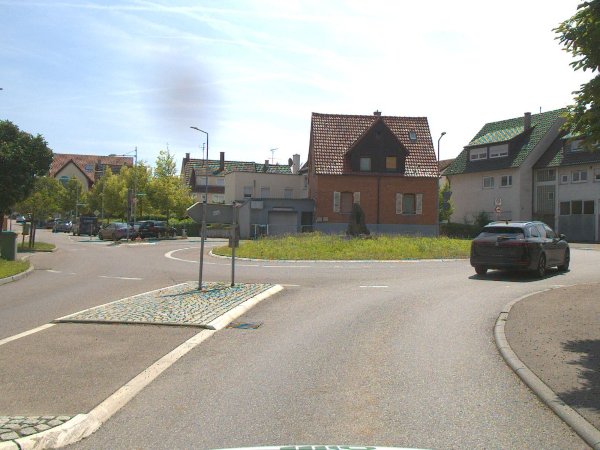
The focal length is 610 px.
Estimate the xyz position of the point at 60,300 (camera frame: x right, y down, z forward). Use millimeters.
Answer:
(-4580, 1368, 11555)

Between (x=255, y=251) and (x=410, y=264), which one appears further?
(x=255, y=251)

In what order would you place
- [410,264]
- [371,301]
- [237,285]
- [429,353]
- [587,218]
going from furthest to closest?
1. [587,218]
2. [410,264]
3. [237,285]
4. [371,301]
5. [429,353]

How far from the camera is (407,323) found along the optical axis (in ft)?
28.8

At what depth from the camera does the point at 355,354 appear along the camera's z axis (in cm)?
690

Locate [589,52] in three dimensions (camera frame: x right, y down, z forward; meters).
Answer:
(3.51, -2.00, 7.37)

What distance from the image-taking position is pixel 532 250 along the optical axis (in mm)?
15672

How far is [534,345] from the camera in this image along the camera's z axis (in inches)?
276

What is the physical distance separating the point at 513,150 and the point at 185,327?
52014mm

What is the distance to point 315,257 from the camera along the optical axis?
74.3 feet

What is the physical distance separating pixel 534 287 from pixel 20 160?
15495 millimetres

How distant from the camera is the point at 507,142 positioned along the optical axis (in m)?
56.2

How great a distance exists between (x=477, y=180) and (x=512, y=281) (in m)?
45.4

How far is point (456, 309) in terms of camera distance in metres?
10.1

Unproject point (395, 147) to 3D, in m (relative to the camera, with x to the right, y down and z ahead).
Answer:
(7.34, -5.62, 46.45)

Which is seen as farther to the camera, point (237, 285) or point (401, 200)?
point (401, 200)

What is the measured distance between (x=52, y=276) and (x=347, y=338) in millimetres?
11793

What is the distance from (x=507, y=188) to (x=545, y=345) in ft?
166

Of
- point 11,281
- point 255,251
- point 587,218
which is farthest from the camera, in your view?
point 587,218

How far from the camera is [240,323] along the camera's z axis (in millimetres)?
9110

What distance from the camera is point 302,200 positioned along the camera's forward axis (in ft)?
158

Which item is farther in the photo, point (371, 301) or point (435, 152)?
point (435, 152)

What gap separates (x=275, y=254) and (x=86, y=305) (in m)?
13.3
